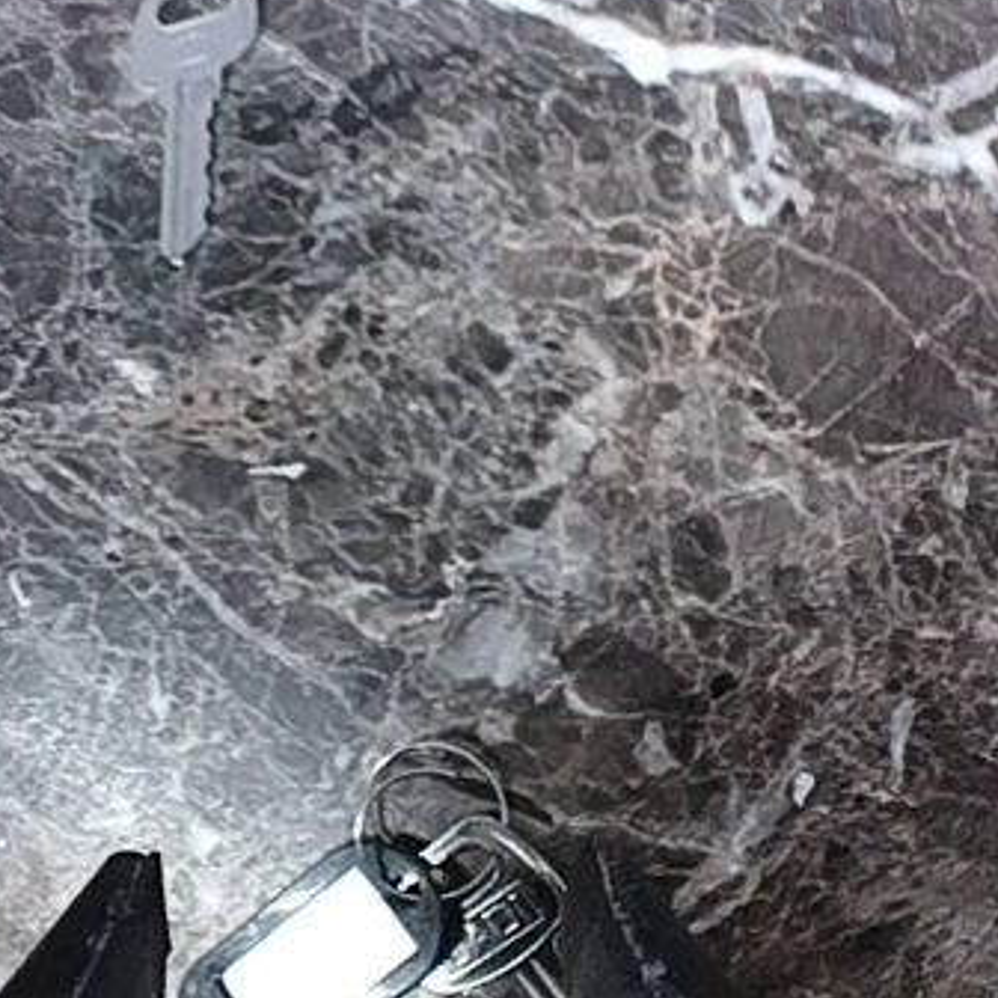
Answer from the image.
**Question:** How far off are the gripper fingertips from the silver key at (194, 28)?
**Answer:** 0.14 m

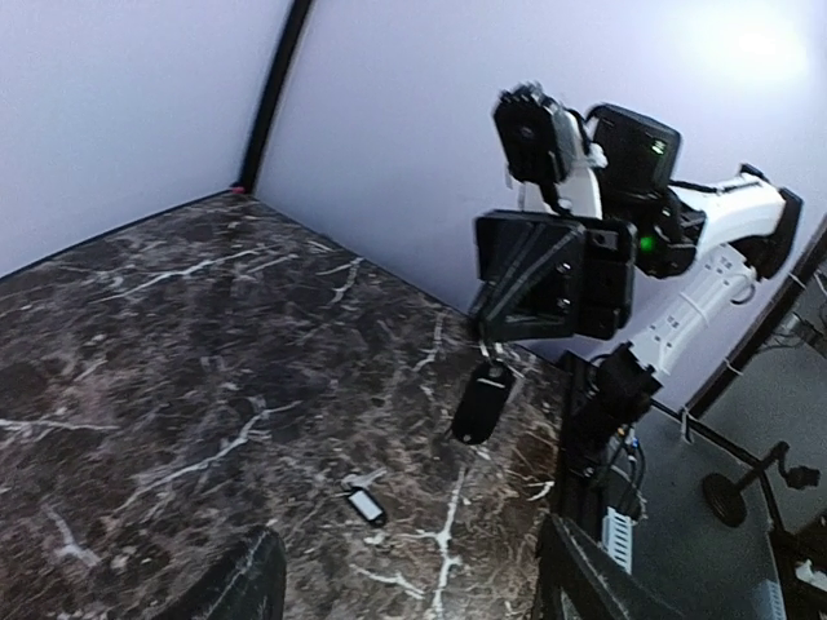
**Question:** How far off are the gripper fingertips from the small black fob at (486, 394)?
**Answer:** 0.14 m

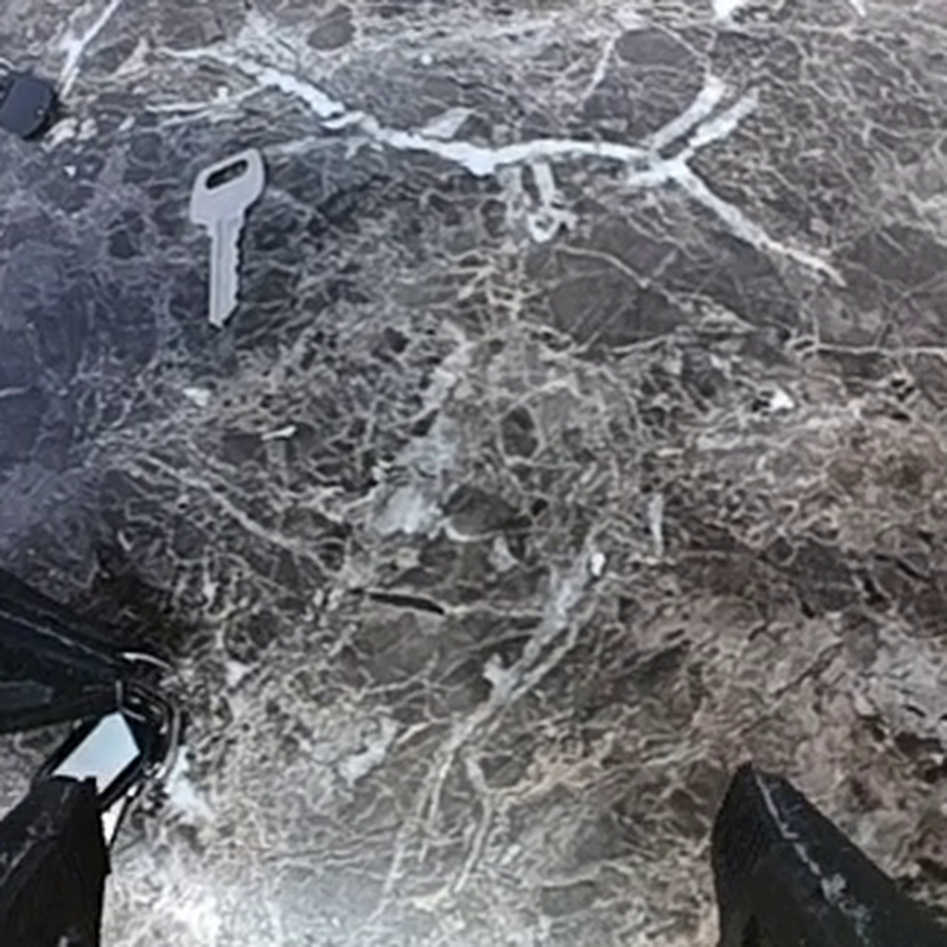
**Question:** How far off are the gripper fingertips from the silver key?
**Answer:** 0.20 m

